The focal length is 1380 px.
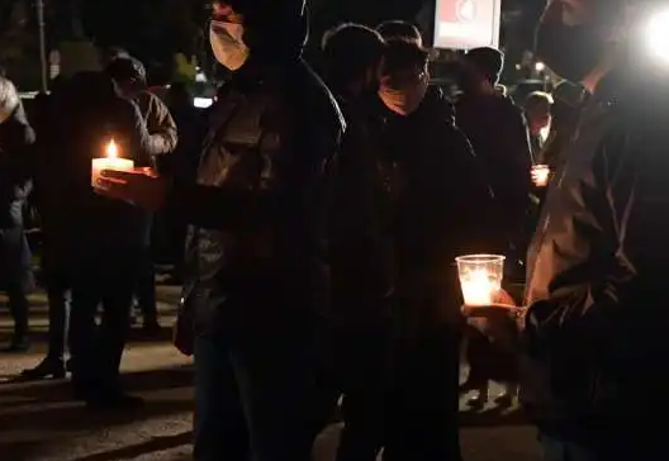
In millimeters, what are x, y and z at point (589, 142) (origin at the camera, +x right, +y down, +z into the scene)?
(521, -180, 2819)

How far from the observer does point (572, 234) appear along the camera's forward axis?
284cm

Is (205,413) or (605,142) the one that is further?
(205,413)

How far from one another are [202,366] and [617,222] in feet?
5.52

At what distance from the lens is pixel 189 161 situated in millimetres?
4112

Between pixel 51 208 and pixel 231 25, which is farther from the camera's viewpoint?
pixel 51 208

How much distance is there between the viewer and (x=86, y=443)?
7.21 metres

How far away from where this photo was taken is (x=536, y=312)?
2850 mm

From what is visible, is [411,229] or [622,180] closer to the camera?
[622,180]

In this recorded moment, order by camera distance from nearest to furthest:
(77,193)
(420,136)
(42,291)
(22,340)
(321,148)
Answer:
(321,148), (420,136), (77,193), (22,340), (42,291)

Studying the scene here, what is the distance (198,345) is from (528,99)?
798 centimetres

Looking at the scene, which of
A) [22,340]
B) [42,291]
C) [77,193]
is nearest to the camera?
[77,193]

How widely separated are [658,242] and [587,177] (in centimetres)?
21

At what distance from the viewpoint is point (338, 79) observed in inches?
203

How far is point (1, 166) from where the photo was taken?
29.4 feet

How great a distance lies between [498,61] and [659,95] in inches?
189

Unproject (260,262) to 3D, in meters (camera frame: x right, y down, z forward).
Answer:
(-0.21, 0.09, 3.93)

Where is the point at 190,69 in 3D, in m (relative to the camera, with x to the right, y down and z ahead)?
(-2.70, -3.04, 25.76)

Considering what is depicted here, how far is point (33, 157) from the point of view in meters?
8.62

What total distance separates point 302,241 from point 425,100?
1551mm

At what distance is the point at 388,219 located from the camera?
514cm

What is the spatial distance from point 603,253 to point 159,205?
4.73ft

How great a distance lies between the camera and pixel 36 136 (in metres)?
8.31
